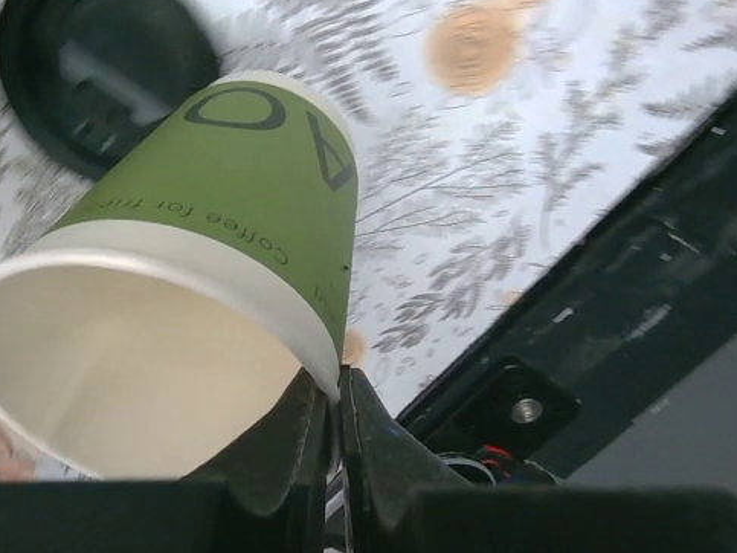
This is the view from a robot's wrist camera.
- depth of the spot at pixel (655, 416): 40.2 centimeters
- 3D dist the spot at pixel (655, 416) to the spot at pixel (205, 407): 34.3 centimeters
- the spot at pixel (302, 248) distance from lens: 12.8 centimeters
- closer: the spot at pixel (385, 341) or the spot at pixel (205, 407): the spot at pixel (205, 407)
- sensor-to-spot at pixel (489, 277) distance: 33.6 centimeters
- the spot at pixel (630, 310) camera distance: 35.9 centimeters
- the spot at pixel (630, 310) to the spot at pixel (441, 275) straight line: 12.0 centimeters
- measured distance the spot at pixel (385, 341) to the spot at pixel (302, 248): 22.8 centimeters
